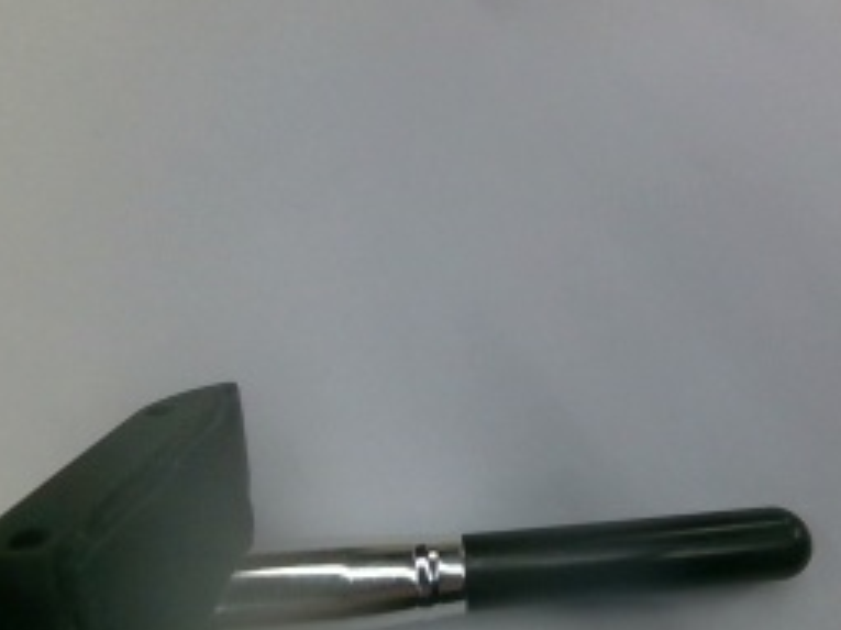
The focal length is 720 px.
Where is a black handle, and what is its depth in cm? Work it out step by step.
Position in the image: (529, 565)
Edge pixels: (467, 572), (808, 538)
Apparent span = sqrt((808 - 467)**2 + (572 - 538)**2) = 343 px
Physical span ~ 7.6 cm
Distance from the camera = focal length * physical span / apparent span = 720 * 7.6 / 343 = 16.0 cm
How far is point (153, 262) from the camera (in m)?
0.194
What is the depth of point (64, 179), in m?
0.203
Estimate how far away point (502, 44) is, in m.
0.229
